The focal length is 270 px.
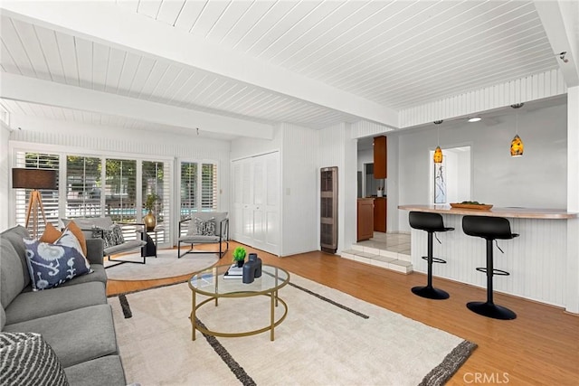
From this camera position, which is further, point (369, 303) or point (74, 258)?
point (369, 303)

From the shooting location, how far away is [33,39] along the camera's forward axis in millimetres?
2334

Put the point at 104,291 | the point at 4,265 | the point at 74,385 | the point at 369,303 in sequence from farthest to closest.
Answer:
the point at 369,303
the point at 104,291
the point at 4,265
the point at 74,385

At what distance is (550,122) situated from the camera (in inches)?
184

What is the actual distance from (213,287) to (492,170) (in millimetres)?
5692

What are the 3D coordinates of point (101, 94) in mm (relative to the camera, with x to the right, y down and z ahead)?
(-2460, -1292, 3510)

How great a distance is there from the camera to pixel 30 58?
2658 mm

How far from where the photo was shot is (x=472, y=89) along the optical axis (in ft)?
11.3

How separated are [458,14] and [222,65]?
1.95 m

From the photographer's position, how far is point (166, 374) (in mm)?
1815

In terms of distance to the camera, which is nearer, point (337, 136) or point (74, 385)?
point (74, 385)

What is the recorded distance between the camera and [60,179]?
196 inches

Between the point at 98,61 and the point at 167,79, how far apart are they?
0.68m

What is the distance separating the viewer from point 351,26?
7.13ft

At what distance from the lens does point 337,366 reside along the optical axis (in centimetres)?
190

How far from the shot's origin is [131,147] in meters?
5.62

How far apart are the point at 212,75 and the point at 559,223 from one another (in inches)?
159

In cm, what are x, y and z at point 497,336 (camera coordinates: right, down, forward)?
(180, 125, 233)

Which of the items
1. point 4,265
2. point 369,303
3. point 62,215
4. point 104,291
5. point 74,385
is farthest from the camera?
point 62,215

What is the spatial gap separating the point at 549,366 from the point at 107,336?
2965 mm

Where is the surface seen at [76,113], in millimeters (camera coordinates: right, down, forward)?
(-3561, -1331, 4477)

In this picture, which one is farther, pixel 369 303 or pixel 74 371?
pixel 369 303

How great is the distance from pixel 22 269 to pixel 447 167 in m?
8.23
